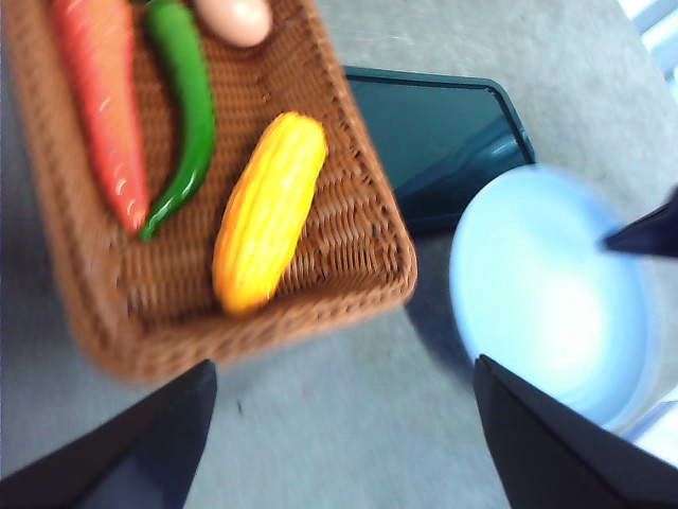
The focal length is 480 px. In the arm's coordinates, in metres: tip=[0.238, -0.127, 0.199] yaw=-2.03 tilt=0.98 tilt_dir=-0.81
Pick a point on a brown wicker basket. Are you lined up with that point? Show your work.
Brown wicker basket: pixel (144, 315)
Going straight down, the gripper lands at: (196, 462)
Gap right in the image ≈ -0.044 m
Gap up in the image ≈ 0.071 m
Image right, in the arm's axes = (cos(yaw), sin(yaw)) = (cos(-2.03), sin(-2.03)) = (-0.443, -0.896)
Image up, in the arm's axes = (-sin(yaw), cos(yaw)) = (0.896, -0.443)
Move = gap right · image right + gap up · image up = -0.044 · (-0.443, -0.896) + 0.071 · (0.896, -0.443) = (0.083, 0.008) m
Target = tip + move = (0.238, -0.127) + (0.083, 0.008) = (0.321, -0.119) m
Length of the move = √(0.083² + 0.008²) = 0.083 m
Lined up (within 0.02 m)? 0.083 ≥ 0.02, so no
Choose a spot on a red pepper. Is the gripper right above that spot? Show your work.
Red pepper: pixel (95, 29)
Going straight down, the gripper lands at: (196, 462)
Gap right in the image ≈ -0.105 m
Gap up in the image ≈ 0.212 m
Image right, in the arm's axes = (cos(yaw), sin(yaw)) = (cos(-2.03), sin(-2.03)) = (-0.443, -0.896)
Image up, in the arm's axes = (-sin(yaw), cos(yaw)) = (0.896, -0.443)
Move = gap right · image right + gap up · image up = -0.105 · (-0.443, -0.896) + 0.212 · (0.896, -0.443) = (0.236, 0.000) m
Target = tip + move = (0.238, -0.127) + (0.236, 0.000) = (0.474, -0.127) m
Length of the move = √(0.236² + 0.000²) = 0.236 m
Lined up (within 0.02 m)? 0.236 ≥ 0.02, so no
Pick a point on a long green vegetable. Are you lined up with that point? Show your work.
Long green vegetable: pixel (173, 32)
Going straight down, the gripper lands at: (196, 462)
Gap right in the image ≈ -0.067 m
Gap up in the image ≈ 0.244 m
Image right, in the arm's axes = (cos(yaw), sin(yaw)) = (cos(-2.03), sin(-2.03)) = (-0.443, -0.896)
Image up, in the arm's axes = (-sin(yaw), cos(yaw)) = (0.896, -0.443)
Move = gap right · image right + gap up · image up = -0.067 · (-0.443, -0.896) + 0.244 · (0.896, -0.443) = (0.248, -0.048) m
Target = tip + move = (0.238, -0.127) + (0.248, -0.048) = (0.486, -0.175) m
Length of the move = √(0.248² + (-0.048)²) = 0.253 m
Lined up (within 0.02 m)? 0.253 ≥ 0.02, so no
